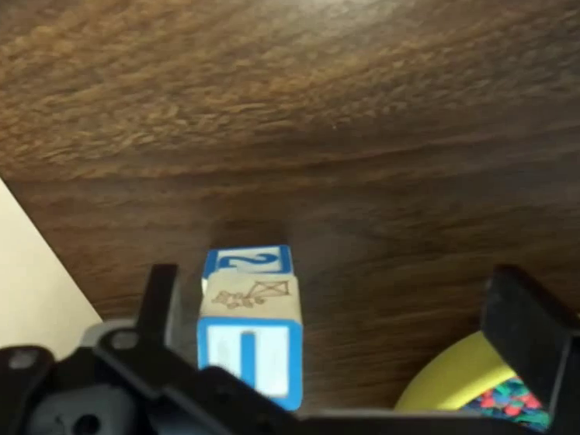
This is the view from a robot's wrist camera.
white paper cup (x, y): no white paper cup in view
Euclidean distance the surface at (218, 200) to the surface at (384, 27): 3.2 inches
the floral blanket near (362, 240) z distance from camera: no floral blanket in view
estimated depth of the surface at (50, 29): 7.3 inches
